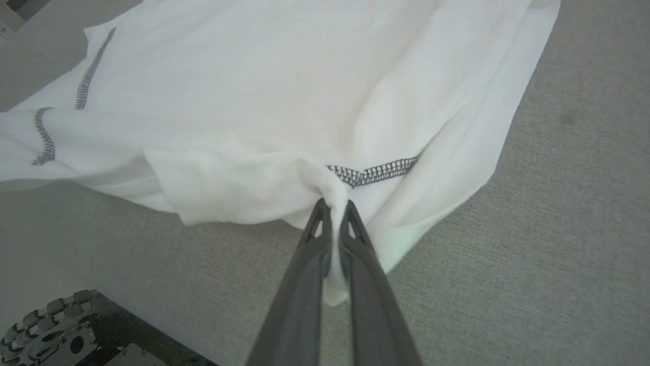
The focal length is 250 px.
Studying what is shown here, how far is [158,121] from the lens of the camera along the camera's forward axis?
0.203 meters

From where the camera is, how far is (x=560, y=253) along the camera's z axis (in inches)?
6.16

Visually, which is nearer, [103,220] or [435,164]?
[435,164]

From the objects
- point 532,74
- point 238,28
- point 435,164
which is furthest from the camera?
point 238,28

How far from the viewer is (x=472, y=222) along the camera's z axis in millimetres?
171

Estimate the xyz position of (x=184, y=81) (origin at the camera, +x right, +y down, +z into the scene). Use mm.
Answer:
(-125, -90, 218)

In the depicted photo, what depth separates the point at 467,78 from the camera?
179 millimetres

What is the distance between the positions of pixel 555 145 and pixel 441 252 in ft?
0.384

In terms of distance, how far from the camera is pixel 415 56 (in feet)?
0.602

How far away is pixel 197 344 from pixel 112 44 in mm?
300

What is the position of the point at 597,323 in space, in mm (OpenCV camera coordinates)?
(164, 86, 140)

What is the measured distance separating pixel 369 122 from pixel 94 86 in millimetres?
269

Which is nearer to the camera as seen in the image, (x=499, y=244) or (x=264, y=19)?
(x=499, y=244)

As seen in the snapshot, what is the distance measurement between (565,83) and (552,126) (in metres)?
0.040

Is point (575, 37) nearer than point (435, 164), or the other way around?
point (435, 164)

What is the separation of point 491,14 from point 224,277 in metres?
0.298

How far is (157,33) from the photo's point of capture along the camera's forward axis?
24.3cm

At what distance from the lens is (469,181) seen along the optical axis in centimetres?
17.1

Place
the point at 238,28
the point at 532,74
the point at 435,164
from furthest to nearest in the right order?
the point at 238,28 → the point at 532,74 → the point at 435,164

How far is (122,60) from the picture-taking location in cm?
23.8

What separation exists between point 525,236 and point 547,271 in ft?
0.079

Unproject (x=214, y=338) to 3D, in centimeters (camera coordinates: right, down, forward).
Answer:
(-7.9, 11.2, 17.5)

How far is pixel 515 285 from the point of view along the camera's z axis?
0.155 meters
